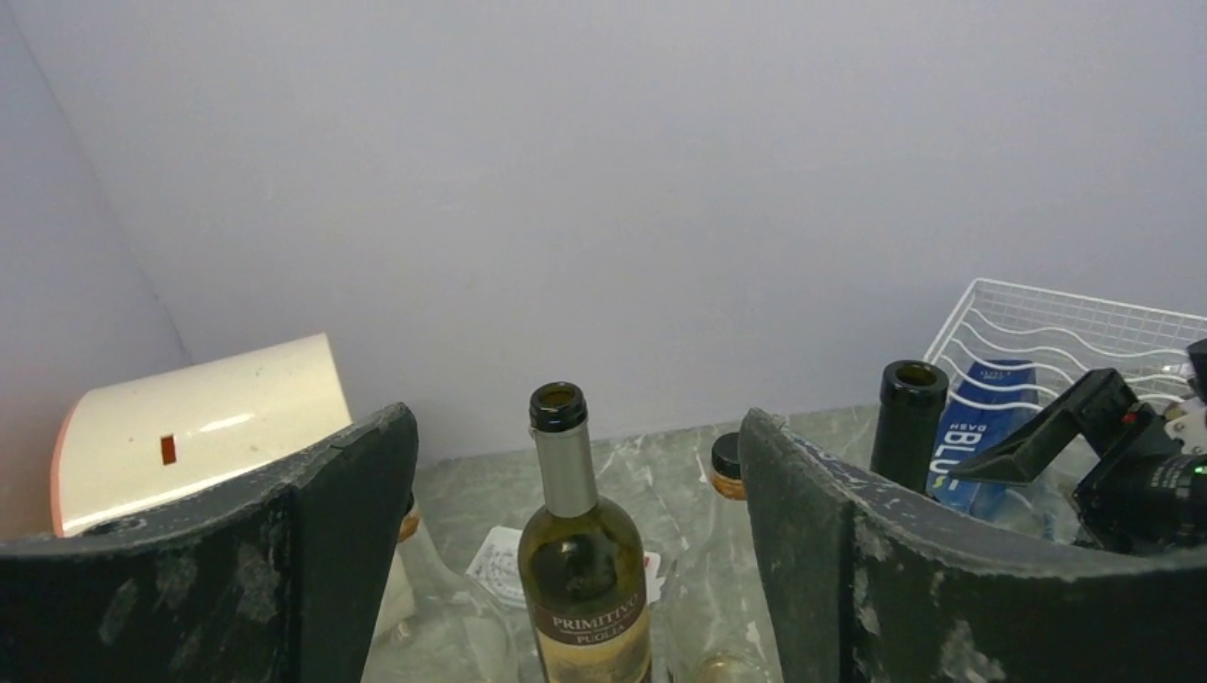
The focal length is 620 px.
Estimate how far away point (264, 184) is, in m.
0.580
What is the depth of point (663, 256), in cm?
64.4
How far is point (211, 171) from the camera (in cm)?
57.1
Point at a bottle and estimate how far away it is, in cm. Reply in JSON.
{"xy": [580, 558], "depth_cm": 33.4}
